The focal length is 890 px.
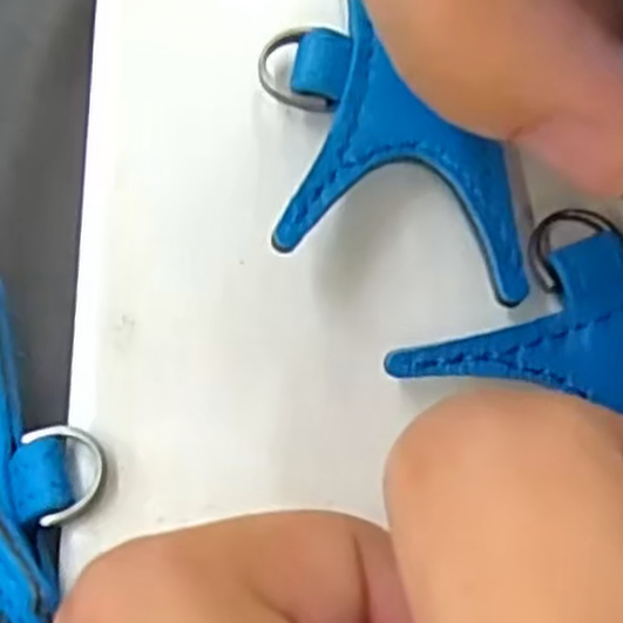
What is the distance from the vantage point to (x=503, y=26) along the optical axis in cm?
7.7

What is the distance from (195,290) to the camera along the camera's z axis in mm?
102

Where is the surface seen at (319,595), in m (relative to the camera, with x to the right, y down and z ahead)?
(0.001, 0.024, 0.075)

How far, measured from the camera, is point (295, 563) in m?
0.076

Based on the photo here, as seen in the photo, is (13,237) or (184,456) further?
(13,237)

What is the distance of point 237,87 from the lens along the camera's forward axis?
10.7 centimetres

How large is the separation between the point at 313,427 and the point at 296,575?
0.026m

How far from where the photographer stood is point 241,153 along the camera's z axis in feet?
0.351

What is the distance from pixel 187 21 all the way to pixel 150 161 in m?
0.017

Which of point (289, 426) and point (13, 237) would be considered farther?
point (13, 237)

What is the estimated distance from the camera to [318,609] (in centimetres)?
7.5

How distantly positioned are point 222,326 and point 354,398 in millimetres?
17

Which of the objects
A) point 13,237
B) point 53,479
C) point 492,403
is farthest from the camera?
point 13,237

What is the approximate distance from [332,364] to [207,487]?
0.020 metres

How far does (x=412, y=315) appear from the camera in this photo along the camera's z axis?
0.341 feet

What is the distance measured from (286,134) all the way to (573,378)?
0.043 metres

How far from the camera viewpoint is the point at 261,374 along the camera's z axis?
10.1 cm

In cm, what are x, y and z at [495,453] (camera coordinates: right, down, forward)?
(1.3, 1.0, 6.6)

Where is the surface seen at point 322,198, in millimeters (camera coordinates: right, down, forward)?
(1, -12, 98)

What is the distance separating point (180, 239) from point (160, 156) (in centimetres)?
1.0

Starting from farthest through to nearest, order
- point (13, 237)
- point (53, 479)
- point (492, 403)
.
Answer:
point (13, 237)
point (53, 479)
point (492, 403)

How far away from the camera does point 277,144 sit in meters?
0.108
